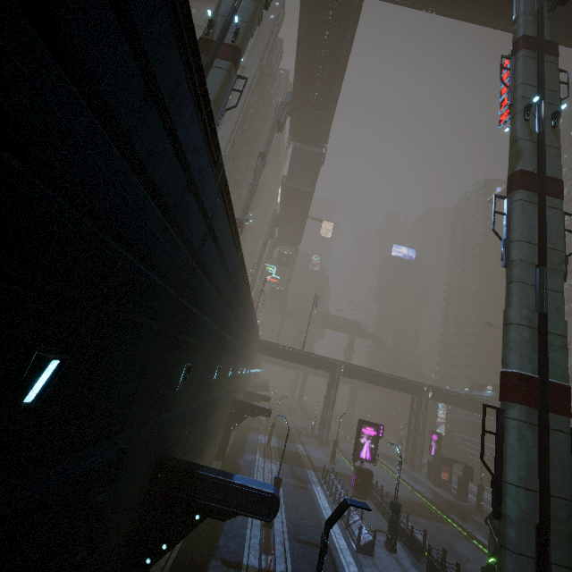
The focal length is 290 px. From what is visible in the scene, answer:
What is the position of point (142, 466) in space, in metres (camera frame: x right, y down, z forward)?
(-3.64, 4.58, 7.27)

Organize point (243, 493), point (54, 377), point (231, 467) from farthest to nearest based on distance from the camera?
point (231, 467) > point (243, 493) > point (54, 377)

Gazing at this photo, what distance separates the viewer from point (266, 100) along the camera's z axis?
1946 inches

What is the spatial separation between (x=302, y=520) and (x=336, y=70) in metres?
41.8

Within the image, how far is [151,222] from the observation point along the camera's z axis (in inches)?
177

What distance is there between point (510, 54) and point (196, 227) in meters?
22.4

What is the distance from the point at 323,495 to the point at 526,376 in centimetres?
1900

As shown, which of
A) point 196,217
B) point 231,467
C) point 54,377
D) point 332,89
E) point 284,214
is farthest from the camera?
point 284,214

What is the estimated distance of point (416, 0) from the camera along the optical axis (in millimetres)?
25125

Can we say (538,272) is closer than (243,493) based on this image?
No

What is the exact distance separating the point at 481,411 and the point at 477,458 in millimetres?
10034

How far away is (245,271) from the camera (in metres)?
17.4

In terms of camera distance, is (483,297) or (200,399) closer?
(200,399)

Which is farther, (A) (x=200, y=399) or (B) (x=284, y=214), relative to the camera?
(B) (x=284, y=214)

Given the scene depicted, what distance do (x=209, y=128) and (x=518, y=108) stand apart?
15.9 metres

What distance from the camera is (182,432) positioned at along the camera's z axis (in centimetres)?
1019

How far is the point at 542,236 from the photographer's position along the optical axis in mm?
11797

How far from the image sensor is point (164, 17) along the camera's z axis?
3543mm

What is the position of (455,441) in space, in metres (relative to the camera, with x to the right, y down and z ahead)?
(31.31, 28.67, 52.88)

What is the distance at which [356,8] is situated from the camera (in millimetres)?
26984

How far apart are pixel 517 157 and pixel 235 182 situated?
3622 centimetres

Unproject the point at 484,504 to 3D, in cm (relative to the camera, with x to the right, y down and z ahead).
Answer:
(2292, 2519, 3297)

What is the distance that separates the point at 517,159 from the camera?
13156 millimetres
